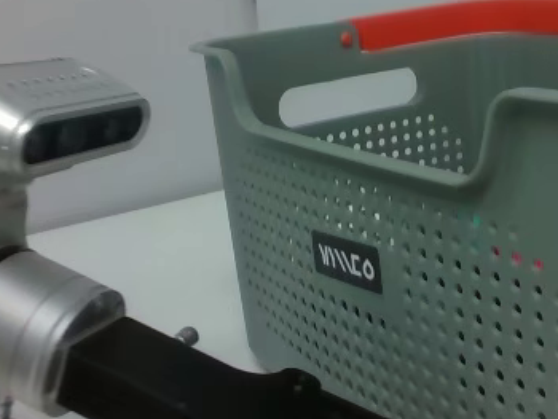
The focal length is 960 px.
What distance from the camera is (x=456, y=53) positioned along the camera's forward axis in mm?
666

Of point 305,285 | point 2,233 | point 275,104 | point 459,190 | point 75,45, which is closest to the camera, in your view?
point 459,190

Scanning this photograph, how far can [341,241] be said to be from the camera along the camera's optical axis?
17.85 inches

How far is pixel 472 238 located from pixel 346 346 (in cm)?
12.4

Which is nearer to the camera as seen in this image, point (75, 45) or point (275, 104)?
point (275, 104)

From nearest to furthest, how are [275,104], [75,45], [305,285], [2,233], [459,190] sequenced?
[459,190], [2,233], [305,285], [275,104], [75,45]

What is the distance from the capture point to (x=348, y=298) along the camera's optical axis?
462 millimetres

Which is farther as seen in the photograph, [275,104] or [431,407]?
[275,104]

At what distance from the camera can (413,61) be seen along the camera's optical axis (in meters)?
0.657

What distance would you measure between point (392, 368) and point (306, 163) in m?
0.105

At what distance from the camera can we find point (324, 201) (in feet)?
1.508

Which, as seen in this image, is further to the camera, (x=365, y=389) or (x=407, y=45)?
(x=407, y=45)

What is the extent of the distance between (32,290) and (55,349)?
0.095 feet

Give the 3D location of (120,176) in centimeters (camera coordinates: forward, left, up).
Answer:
(98.1, 15.9, 3.4)

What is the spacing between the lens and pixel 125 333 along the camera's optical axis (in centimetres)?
41.2

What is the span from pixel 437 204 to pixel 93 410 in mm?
161

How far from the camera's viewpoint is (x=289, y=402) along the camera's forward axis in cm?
39.4

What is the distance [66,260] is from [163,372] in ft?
1.574

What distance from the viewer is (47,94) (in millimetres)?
403

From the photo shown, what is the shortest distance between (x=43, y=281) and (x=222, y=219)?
50.8 cm

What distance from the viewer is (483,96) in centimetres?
67.4

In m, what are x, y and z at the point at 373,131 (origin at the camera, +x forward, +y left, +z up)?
(0.658, -0.065, 0.054)

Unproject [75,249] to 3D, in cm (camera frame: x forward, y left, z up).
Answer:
(87.6, 18.0, -3.5)
